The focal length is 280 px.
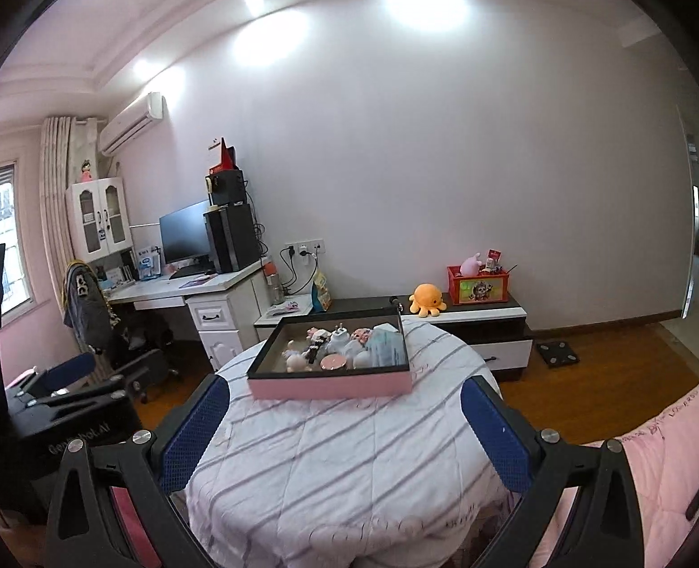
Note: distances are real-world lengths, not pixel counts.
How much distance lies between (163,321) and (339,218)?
1511 mm

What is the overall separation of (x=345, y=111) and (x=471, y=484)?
5.696 ft

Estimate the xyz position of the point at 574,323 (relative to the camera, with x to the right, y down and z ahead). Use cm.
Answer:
(163.7, 25.5, 150.9)

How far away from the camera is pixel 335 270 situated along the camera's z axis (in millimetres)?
1726

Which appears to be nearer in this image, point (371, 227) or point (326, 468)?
point (326, 468)

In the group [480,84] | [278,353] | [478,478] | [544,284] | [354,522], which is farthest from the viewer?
[544,284]

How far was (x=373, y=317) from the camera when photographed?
2.100 feet

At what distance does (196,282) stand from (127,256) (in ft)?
4.530

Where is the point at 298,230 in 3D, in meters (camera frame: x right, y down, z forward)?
(-0.314, -0.333, 1.689)

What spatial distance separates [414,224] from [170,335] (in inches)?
73.10

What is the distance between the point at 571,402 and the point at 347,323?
131.9cm

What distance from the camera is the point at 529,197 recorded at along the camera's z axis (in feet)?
4.490

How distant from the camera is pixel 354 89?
4.504 feet

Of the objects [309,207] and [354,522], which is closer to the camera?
[354,522]

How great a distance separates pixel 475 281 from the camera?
4.512ft

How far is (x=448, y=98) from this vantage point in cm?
129.5

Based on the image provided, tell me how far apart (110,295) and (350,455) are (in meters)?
2.276

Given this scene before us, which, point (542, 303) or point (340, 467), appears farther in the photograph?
point (542, 303)

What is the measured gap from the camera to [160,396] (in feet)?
4.991

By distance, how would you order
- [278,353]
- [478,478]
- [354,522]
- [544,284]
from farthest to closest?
1. [544,284]
2. [278,353]
3. [478,478]
4. [354,522]

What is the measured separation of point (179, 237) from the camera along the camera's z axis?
167.4 cm

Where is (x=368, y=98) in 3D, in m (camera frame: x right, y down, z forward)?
(0.117, -1.100, 1.379)

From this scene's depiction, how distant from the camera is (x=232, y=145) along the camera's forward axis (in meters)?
1.585
